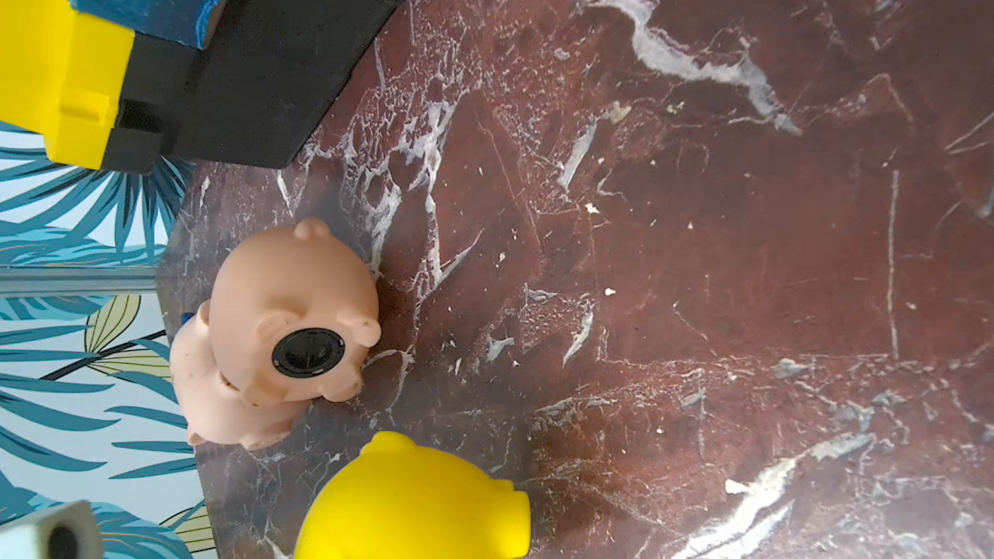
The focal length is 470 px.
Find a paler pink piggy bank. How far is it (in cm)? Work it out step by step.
Location: (295, 302)
Edge pixels: (288, 228), (300, 399)
Apparent span = √((300 − 288)² + (399 − 228)²) = 171 px
Real span ≈ 10.9 cm
Distance = focal length × real span ÷ apparent span = 470 × 10.9 ÷ 171 = 30.0 cm
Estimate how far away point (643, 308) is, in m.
0.225
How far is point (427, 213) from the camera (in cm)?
31.6
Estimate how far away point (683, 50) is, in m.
0.203
